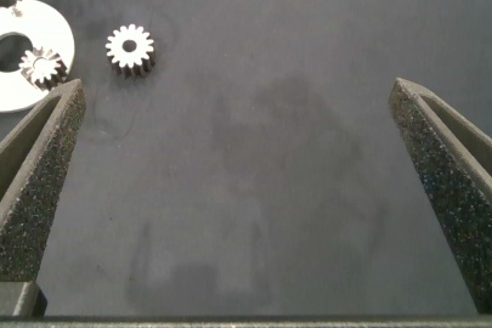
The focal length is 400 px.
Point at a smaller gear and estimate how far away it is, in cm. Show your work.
Location: (43, 67)
Endpoints: (29, 82), (58, 53)
Size in the image = √((58 - 29)² + (82 - 53)²) = 41 px
True size ≈ 4.0 cm
Distance from the camera = focal length × true size / size in the image = 400 × 4.0 / 41 = 39.0 cm
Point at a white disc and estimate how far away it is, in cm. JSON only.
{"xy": [3, 92], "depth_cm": 41.4}
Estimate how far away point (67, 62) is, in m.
0.43
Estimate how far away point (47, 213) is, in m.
0.10
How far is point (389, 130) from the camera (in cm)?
41.7
